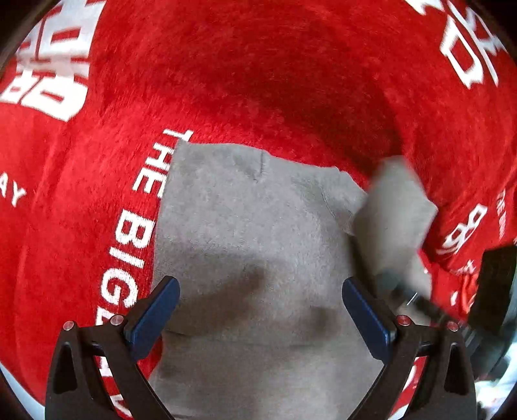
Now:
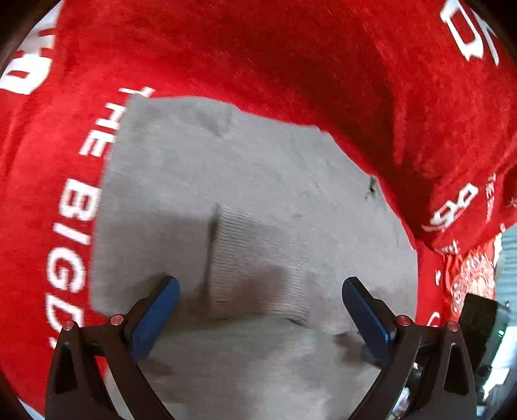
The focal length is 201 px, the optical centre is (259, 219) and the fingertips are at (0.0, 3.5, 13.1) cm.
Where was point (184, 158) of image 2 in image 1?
[227, 199]
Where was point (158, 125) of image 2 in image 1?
[203, 169]
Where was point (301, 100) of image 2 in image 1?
[321, 144]
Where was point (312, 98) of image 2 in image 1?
[331, 143]
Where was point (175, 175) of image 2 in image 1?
[220, 214]
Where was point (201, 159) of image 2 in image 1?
[241, 200]
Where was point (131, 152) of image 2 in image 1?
[181, 193]
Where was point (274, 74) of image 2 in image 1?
[298, 122]
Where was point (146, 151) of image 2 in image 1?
[195, 192]
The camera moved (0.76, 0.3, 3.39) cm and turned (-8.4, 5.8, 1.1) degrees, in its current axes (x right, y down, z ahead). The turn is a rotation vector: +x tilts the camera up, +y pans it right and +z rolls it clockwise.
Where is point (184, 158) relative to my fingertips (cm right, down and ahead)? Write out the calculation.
Same point in image 1: (227, 199)
Lens distortion: too large to triangulate
Depth ≈ 13.2 cm
Right of the camera ≈ -5.4 cm
Down from the camera ≈ -4.4 cm
Offset = (right, down, depth) − fingertips = (-5.4, -4.4, 13.2) − (0.0, 3.5, 13.1) = (-5.4, -7.9, 0.1) cm
Between the fingers? no
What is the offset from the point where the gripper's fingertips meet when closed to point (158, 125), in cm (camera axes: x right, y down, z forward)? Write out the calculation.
Same point in image 1: (203, 169)
Lens distortion: too large to triangulate
Depth ≈ 12.4 cm
Right of the camera ≈ -7.6 cm
Down from the camera ≈ -7.1 cm
Offset = (right, down, depth) − fingertips = (-7.6, -7.1, 12.4) − (0.0, 3.5, 13.1) = (-7.6, -10.6, -0.7) cm
Between the fingers? no
